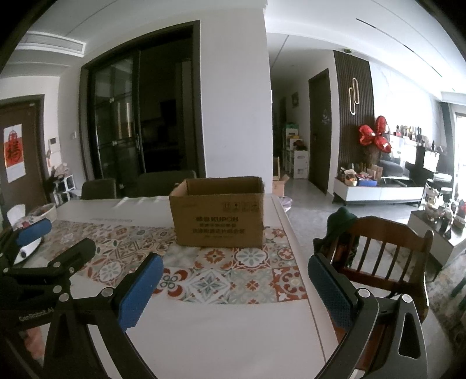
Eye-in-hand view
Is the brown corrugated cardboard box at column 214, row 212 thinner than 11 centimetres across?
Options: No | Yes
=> No
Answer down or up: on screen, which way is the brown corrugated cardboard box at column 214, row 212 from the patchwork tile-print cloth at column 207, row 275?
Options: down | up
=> up
